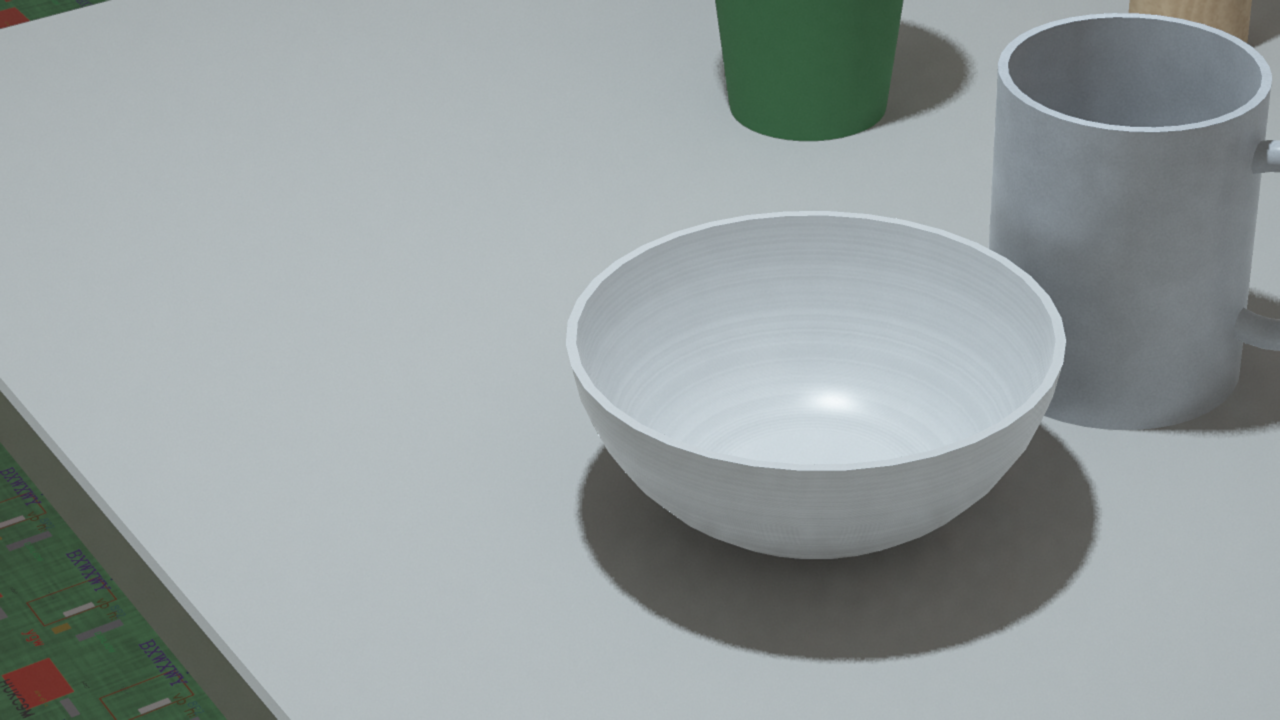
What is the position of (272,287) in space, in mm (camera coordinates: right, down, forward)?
(-127, -25, 949)

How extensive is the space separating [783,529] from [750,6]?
29.9 centimetres

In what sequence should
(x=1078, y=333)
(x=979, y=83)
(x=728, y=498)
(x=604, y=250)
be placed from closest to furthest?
(x=728, y=498) < (x=1078, y=333) < (x=604, y=250) < (x=979, y=83)

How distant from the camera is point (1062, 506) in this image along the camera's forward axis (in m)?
0.827

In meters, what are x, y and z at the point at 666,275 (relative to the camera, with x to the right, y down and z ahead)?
(0.008, -0.026, 0.855)

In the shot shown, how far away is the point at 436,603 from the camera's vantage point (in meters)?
0.793

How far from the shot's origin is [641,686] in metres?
0.758

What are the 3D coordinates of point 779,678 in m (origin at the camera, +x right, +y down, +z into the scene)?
(0.039, 0.088, 0.760)

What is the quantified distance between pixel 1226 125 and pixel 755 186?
0.232 metres

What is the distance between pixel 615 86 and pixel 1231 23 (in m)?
0.243

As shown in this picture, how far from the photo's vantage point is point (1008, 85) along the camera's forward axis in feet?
2.736

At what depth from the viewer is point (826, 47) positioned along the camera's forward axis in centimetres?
100.7

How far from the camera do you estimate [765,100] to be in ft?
3.371

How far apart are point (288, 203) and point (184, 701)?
1332 millimetres

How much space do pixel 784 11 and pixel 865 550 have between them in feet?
0.928

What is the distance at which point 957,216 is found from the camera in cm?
98.1

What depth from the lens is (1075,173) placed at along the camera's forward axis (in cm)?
82.0

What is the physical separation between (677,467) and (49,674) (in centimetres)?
163.7

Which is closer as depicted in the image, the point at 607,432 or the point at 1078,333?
the point at 607,432

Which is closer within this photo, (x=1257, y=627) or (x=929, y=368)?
(x=1257, y=627)

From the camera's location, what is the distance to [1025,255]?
0.848 meters

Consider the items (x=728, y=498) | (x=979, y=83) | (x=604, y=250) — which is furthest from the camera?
(x=979, y=83)

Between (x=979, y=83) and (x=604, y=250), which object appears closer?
(x=604, y=250)
